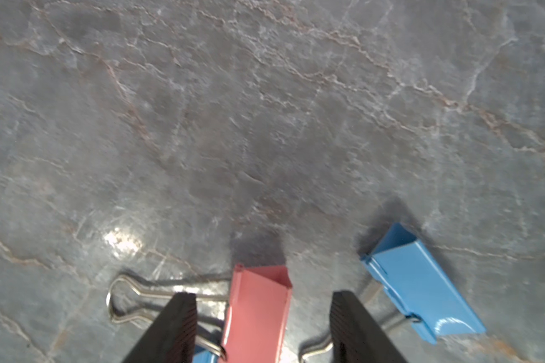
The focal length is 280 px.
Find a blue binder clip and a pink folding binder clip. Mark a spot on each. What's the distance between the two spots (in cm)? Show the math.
Blue binder clip: at (423, 294), depth ~ 12.6 cm
Pink folding binder clip: at (259, 285), depth ~ 11.9 cm
Gap in the image plane ~ 7.4 cm
Depth gap = 12.6 - 11.9 = 0.7 cm
Straight-line distance = sqrt(gap in the image plane**2 + depth gap**2) = sqrt(7.4**2 + 0.7**2) = 7.4 cm
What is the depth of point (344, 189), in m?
0.14
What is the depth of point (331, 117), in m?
0.13
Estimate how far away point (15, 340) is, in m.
0.13
